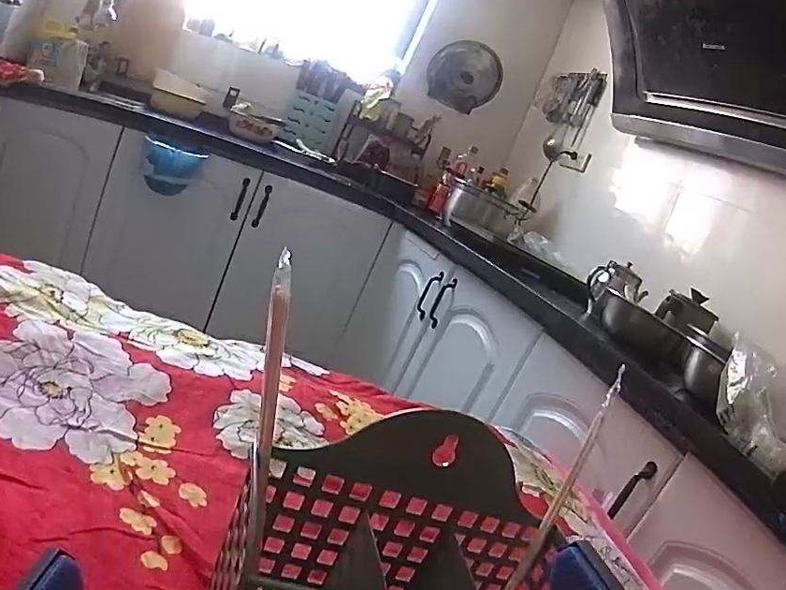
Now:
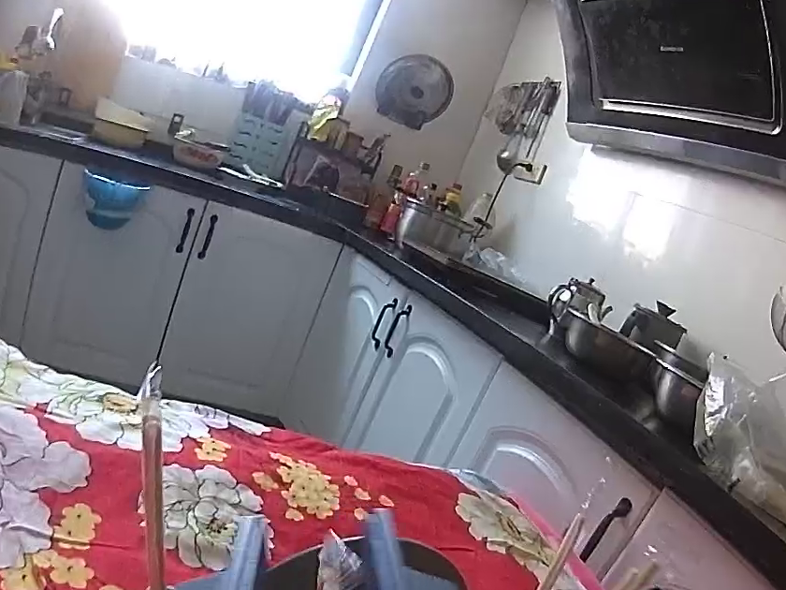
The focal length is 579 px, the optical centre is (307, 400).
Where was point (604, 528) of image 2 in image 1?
[630, 488]
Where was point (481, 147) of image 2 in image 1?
[528, 134]
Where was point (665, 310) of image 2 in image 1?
[699, 297]
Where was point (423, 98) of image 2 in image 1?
[473, 84]
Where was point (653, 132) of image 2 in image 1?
[695, 127]
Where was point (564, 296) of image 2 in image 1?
[603, 277]
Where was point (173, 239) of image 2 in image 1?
[228, 206]
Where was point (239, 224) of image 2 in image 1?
[292, 195]
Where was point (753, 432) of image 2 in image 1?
[771, 404]
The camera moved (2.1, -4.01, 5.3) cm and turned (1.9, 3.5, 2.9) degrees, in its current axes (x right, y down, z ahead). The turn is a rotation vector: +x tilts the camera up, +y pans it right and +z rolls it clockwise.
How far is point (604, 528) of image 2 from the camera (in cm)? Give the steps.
In image 1: (630, 488)
Lens distortion: too large to triangulate
Depth ≈ 64.0 cm
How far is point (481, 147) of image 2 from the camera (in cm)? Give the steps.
In image 1: (528, 134)
Lens distortion: too large to triangulate
Depth ≈ 203.5 cm
